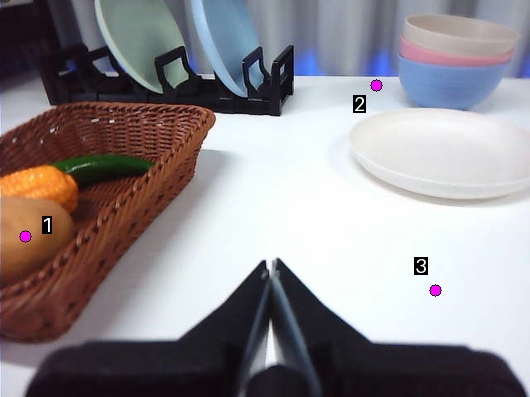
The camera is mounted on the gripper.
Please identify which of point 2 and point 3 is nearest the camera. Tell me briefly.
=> Point 3 is nearer.
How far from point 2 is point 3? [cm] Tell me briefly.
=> My estimate is 51.8cm.
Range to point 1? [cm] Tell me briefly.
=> Estimated at 23.7cm.
